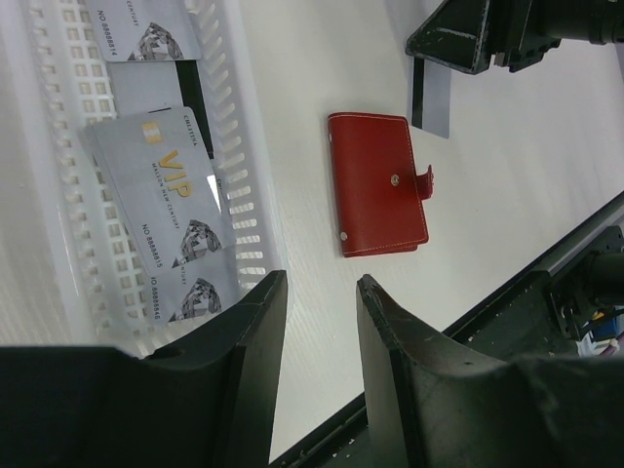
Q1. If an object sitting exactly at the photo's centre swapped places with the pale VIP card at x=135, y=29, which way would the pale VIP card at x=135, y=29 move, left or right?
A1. right

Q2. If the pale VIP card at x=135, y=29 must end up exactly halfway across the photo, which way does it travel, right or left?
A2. right

